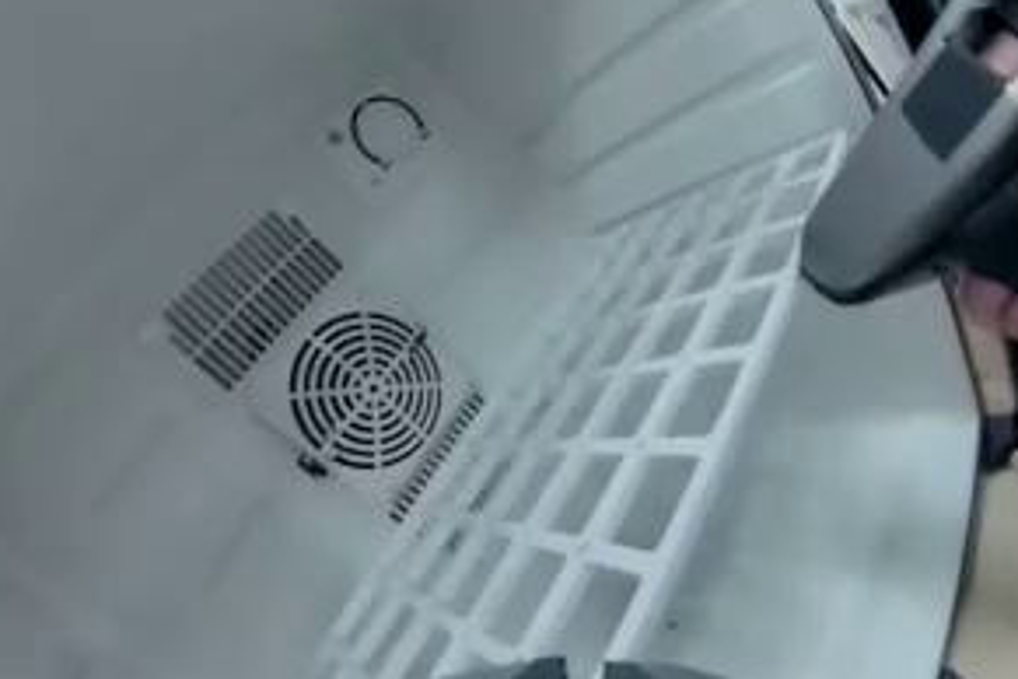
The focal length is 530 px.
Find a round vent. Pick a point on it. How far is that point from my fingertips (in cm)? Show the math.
Where the fingertips would meet: pixel (628, 647), depth: about 11.0 cm
Round vent: pixel (365, 372), depth: about 26.0 cm
Ahead = object depth - fingertip depth = 26.0 - 11.0 = 15.0 cm
Right of the fingertips: about -12.5 cm
Down from the fingertips: about -7.0 cm
Total distance = sqrt(ahead^2 + right^2 + down^2) = sqrt(15.0^2 + (-12.5)^2 + (-7.0)^2) = 20.7 cm
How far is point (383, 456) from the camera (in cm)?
26.4
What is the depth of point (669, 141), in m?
0.262
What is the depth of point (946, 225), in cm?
11.4
